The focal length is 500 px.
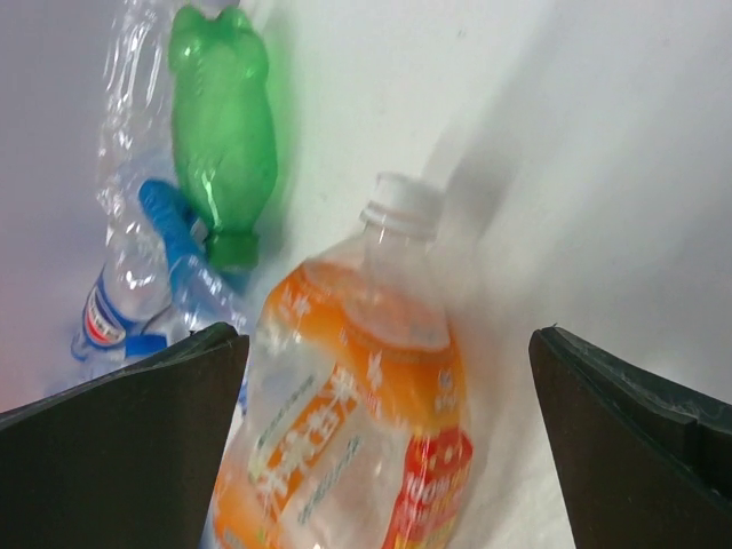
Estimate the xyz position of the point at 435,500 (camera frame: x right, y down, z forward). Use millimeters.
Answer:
(25, 82, 178)

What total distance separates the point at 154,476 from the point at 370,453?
108mm

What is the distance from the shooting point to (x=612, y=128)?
18.1 cm

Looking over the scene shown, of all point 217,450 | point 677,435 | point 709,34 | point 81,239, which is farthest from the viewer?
point 81,239

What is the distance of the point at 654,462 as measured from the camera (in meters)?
0.079

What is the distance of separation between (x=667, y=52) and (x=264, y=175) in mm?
222

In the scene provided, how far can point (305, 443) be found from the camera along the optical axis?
0.203 meters

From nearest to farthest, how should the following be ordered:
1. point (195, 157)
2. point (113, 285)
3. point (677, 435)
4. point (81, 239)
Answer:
point (677, 435)
point (195, 157)
point (113, 285)
point (81, 239)

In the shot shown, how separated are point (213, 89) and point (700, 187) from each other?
0.259m

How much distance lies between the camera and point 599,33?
0.185 metres

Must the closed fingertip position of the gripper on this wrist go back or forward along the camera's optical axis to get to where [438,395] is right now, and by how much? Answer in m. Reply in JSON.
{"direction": "forward", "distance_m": 0.026}

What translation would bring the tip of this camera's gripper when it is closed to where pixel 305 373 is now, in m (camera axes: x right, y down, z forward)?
(-0.032, 0.024, 0.065)

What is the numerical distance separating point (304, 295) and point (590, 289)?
116 mm

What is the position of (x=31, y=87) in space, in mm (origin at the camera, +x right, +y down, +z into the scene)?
(-232, -130, 357)

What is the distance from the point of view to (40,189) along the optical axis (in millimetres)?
407

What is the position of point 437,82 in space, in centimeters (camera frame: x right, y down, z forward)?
(3.5, -9.4, 24.0)

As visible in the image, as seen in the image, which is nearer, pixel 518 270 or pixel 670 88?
pixel 670 88

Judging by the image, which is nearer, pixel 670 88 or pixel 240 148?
pixel 670 88

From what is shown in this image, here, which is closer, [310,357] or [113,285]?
[310,357]

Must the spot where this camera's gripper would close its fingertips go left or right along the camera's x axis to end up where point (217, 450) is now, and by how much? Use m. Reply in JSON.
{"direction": "left", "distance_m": 0.045}

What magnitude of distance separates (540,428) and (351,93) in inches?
8.02

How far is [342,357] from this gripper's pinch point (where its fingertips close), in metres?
0.053

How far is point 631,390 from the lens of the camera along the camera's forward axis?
8.9 centimetres

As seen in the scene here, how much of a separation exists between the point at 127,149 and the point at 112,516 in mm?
380

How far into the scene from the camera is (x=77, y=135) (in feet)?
1.290

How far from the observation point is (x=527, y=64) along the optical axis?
20.7 centimetres

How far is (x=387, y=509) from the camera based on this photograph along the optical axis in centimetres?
18.3
